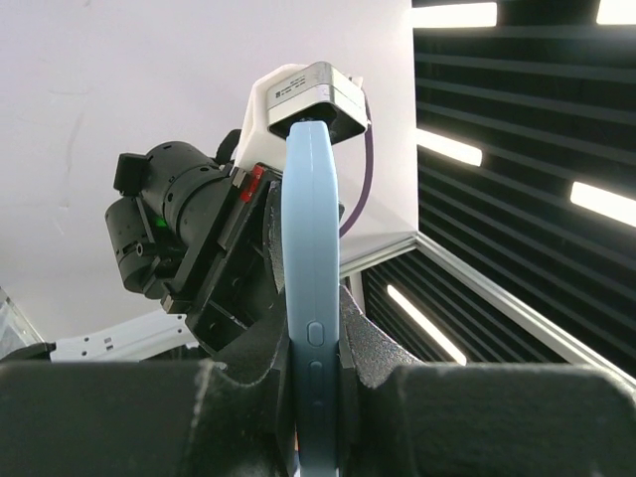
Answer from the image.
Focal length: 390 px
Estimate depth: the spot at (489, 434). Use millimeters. Approximately 30 mm.
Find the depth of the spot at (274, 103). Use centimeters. Approximately 19.3 cm.
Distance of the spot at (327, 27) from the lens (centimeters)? Approximately 71.9 cm.
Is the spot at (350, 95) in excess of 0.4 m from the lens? No.
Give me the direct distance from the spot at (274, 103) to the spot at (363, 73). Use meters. Approximately 0.661 m.
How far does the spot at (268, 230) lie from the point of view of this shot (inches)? Approximately 8.0 in.
